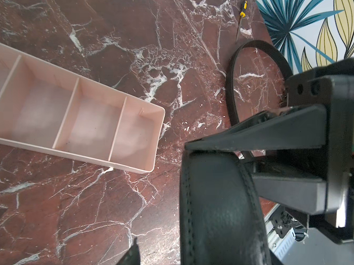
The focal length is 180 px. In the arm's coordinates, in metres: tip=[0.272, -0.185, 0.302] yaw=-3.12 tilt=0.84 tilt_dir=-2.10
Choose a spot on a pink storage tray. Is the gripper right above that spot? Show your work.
Pink storage tray: pixel (155, 137)
Spot straight below the gripper: (197, 250)
Offset right in the image: about 0.052 m, after correcting for the viewing angle (in raw pixels, the point is left of the landing spot)
Offset up in the image: about 0.139 m
Image right, in the arm's axes = (cos(yaw), sin(yaw)) = (cos(-3.12), sin(-3.12)) = (-1.000, -0.022)
Image up, in the arm's axes = (-sin(yaw), cos(yaw)) = (0.022, -1.000)
Move = offset right * image right + offset up * image up = 0.052 * (-1.000, -0.022) + 0.139 * (0.022, -1.000) = (-0.049, -0.140) m
Target = tip + move = (0.272, -0.185) + (-0.049, -0.140) = (0.223, -0.325) m
Distance to move = sqrt((-0.049)^2 + (-0.140)^2) = 0.148 m
Lined up (within 0.02 m)? 0.148 >= 0.02, so no
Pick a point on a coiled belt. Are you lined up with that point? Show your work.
Coiled belt: pixel (218, 225)
Spot straight below the gripper: (197, 250)
Offset right in the image: about -0.004 m
Offset up in the image: about 0.016 m
Image right, in the arm's axes = (cos(yaw), sin(yaw)) = (cos(-3.12), sin(-3.12)) = (-1.000, -0.022)
Image up, in the arm's axes = (-sin(yaw), cos(yaw)) = (0.022, -1.000)
Move = offset right * image right + offset up * image up = -0.004 * (-1.000, -0.022) + 0.016 * (0.022, -1.000) = (0.004, -0.016) m
Target = tip + move = (0.272, -0.185) + (0.004, -0.016) = (0.276, -0.201) m
Distance to move = sqrt(0.004^2 + (-0.016)^2) = 0.016 m
Lined up (within 0.02 m)? 0.016 < 0.02, so yes
